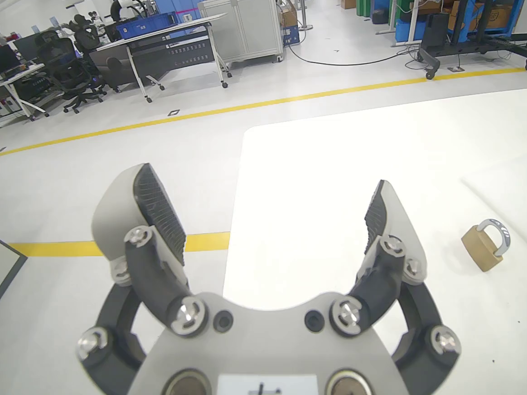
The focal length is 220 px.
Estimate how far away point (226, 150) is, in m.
1.749
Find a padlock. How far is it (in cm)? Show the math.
Location: (485, 247)
Endpoints: (470, 256), (506, 228)
Size in the image = sqrt((506 - 470)^2 + (256 - 228)^2) = 46 px
True size ≈ 5.1 cm
Distance from the camera = focal length * true size / size in the image = 220 * 5.1 / 46 = 24.4 cm
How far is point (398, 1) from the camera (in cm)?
287.9
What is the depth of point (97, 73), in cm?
363.2
